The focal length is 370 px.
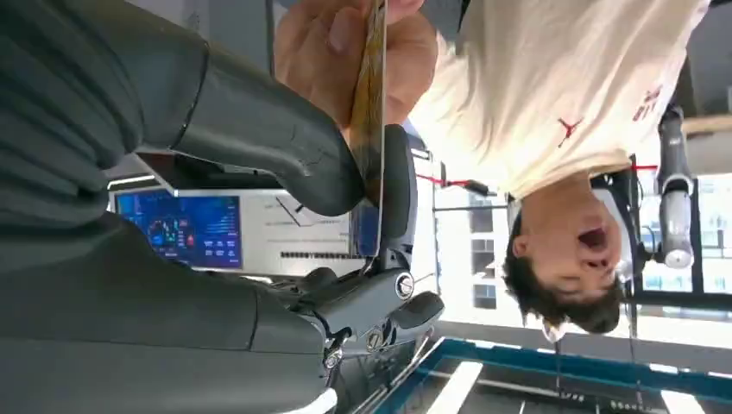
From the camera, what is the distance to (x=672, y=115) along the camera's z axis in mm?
1442

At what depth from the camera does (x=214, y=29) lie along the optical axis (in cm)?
107.6

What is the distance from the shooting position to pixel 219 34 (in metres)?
1.087

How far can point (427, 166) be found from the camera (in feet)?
17.920

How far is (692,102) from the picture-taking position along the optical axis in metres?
1.930

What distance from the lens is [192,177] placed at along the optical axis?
1.018 metres

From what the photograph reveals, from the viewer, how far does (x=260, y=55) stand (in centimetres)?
119.1
